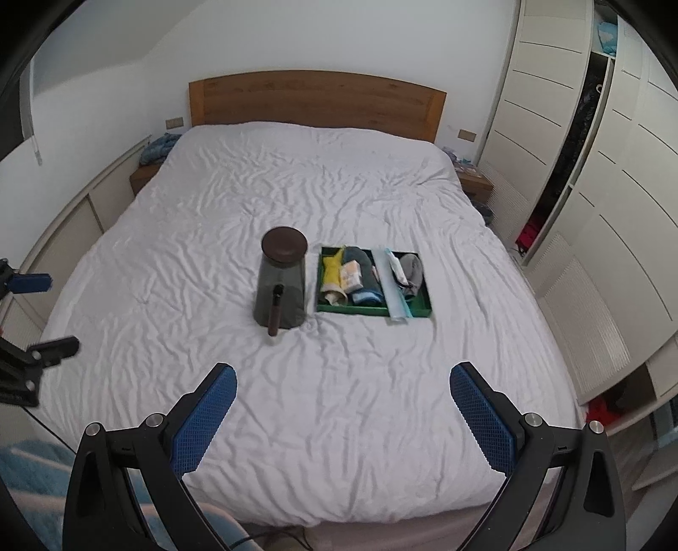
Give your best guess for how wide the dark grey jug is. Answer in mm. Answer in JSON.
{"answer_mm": 99}
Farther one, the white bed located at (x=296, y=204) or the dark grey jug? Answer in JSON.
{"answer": "white bed"}
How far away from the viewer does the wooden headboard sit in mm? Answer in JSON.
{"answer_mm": 1404}
